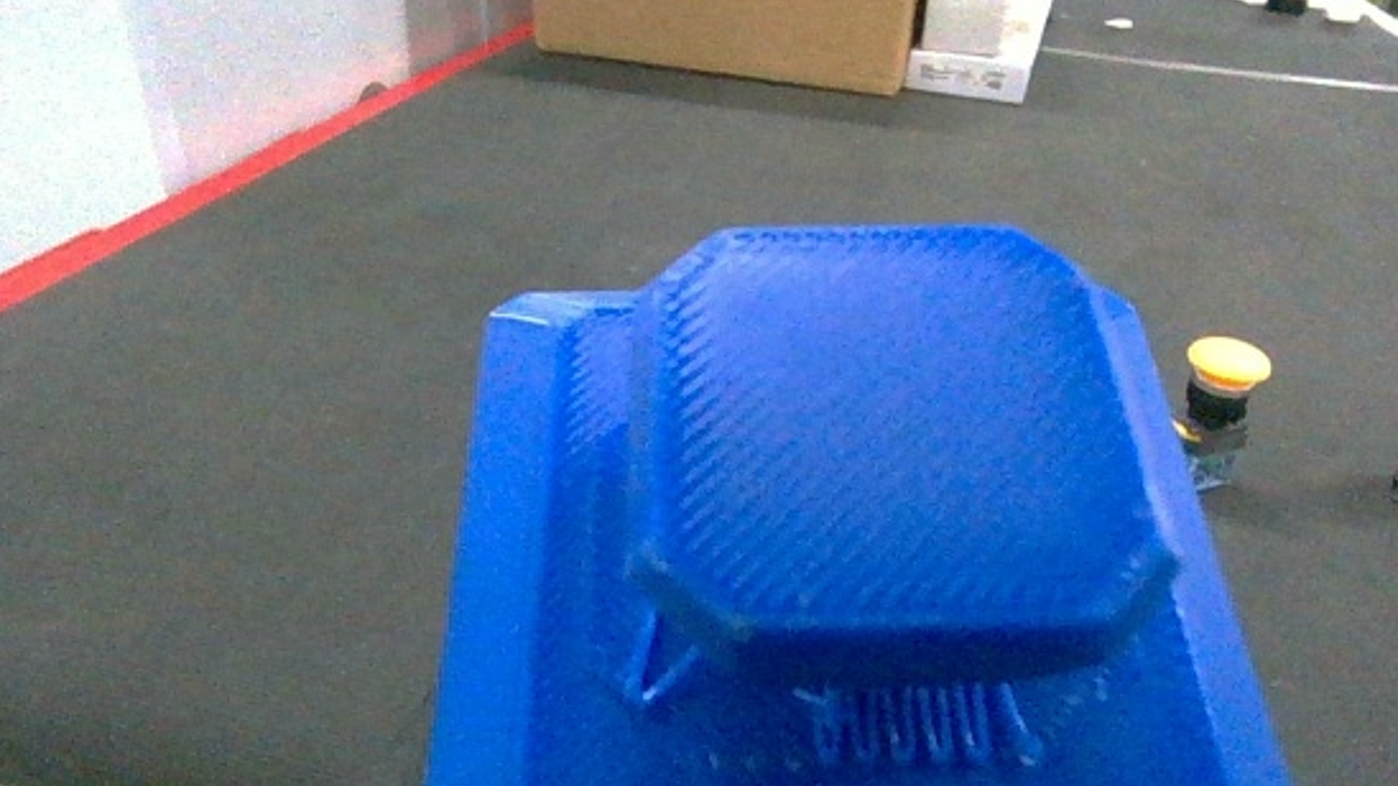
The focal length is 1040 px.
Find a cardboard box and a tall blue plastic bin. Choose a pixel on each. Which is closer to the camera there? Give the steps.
Cardboard box: pixel (963, 75), depth ≈ 122.5 cm
Tall blue plastic bin: pixel (848, 692), depth ≈ 6.2 cm
Depths: 6.2 < 122.5
Closer to the camera: tall blue plastic bin
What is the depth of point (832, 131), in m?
1.103
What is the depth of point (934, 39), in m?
1.224
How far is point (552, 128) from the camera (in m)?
1.071
